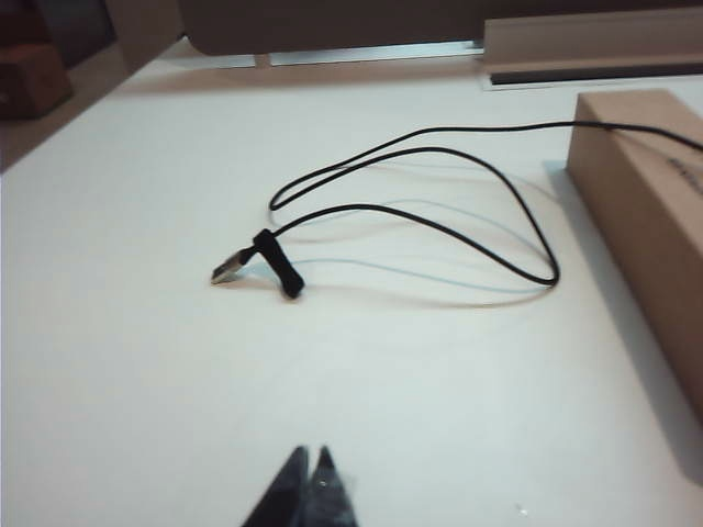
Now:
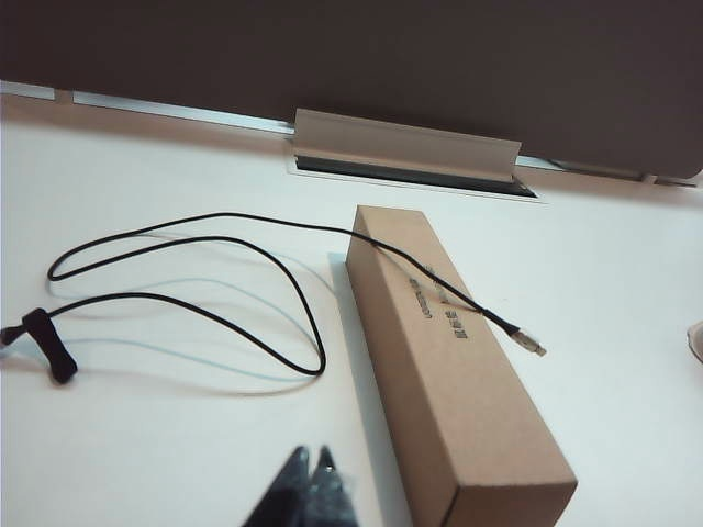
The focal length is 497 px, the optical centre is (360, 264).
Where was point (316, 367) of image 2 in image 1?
[550, 276]
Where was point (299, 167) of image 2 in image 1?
[495, 83]
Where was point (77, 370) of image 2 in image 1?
[304, 285]
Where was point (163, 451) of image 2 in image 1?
[395, 358]
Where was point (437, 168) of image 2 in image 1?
[666, 57]
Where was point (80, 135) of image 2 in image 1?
[281, 91]
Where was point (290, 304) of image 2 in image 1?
[507, 216]
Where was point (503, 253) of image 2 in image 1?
out of view
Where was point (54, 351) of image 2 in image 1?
[282, 268]
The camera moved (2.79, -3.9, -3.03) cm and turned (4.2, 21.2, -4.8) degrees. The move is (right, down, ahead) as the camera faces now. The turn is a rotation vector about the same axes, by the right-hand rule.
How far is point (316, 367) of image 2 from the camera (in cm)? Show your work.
In image 1: (550, 276)
Lens distortion: small
With the camera's turn undone = (550, 276) rotated by (-4.2, -21.2, 4.8) degrees = (355, 318)
Shift in y = 318 - 367 = -49 px
Pixels from centre = 318 - 264 = 54 px
Depth = (focal length * move down - pixels from centre * move ahead) / shift = (497 * (-3.9) - 54 * (-3.03)) / (-49) = (-1938.3 - (-163.62)) / (-49) = -1774.68 / (-49) = 36.2 cm
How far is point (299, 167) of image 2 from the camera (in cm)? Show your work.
In image 1: (495, 83)
Lens distortion: small
With the camera's turn undone = (495, 83) rotated by (-4.2, -21.2, 4.8) degrees = (319, 133)
Shift in y = 133 - 167 = -34 px
Pixels from centre = 133 - 264 = -131 px
Depth = (focal length * move down - pixels from centre * move ahead) / shift = (497 * (-3.9) - (-131) * (-3.03)) / (-34) = (-1938.3 - 396.93) / (-34) = -2335.23 / (-34) = 68.7 cm
